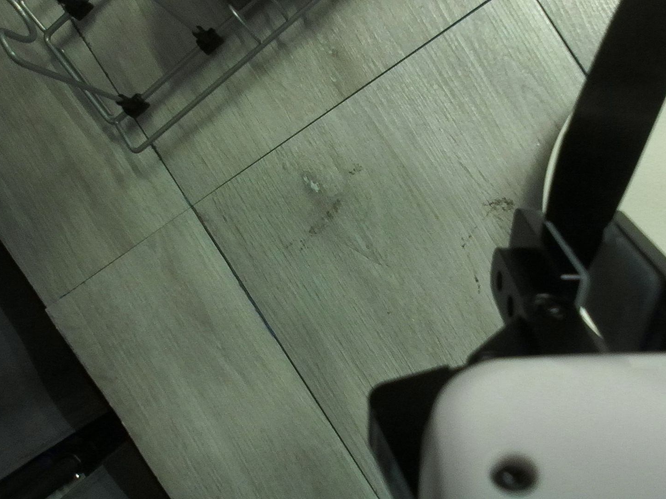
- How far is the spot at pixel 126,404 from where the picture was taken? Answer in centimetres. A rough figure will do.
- 45 cm
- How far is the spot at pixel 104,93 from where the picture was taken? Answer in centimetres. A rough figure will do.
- 41 cm
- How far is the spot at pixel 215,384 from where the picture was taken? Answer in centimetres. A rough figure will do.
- 43 cm
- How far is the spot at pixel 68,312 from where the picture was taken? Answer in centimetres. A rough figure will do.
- 46 cm
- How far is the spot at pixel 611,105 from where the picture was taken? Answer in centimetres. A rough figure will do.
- 12 cm
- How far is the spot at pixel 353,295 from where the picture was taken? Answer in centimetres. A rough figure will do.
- 40 cm
